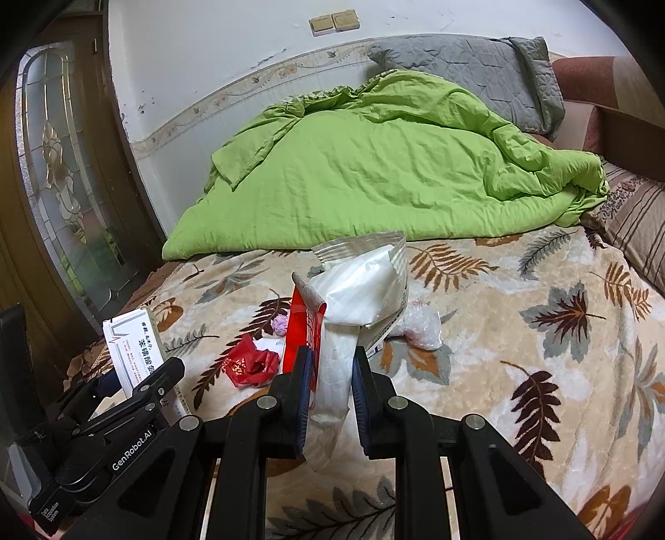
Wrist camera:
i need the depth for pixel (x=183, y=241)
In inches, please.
It's 25.7 in away.
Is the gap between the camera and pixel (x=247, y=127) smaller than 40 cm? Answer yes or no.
no
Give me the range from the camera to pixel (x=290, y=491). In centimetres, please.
Approximately 16.7 cm.
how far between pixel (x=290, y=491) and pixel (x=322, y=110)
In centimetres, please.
I get 88.0 cm.
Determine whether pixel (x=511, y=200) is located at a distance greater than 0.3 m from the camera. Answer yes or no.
yes
